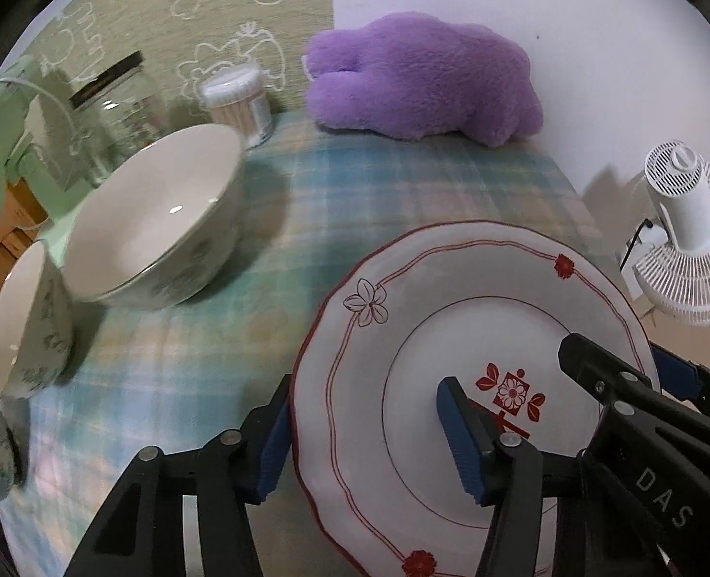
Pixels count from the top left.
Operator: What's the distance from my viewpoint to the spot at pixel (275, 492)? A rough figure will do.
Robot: About 11 centimeters from the camera.
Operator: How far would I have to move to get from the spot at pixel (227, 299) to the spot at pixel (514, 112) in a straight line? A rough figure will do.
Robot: Close to 27 centimeters.
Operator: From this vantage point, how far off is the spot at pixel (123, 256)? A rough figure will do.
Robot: Maybe 15 centimeters.
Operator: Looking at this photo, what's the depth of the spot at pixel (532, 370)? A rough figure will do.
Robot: About 12 centimeters from the camera.
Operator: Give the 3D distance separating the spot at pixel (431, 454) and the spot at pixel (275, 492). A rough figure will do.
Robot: They're about 8 centimeters apart.
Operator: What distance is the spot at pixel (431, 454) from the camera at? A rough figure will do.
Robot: 11 centimeters, roughly.
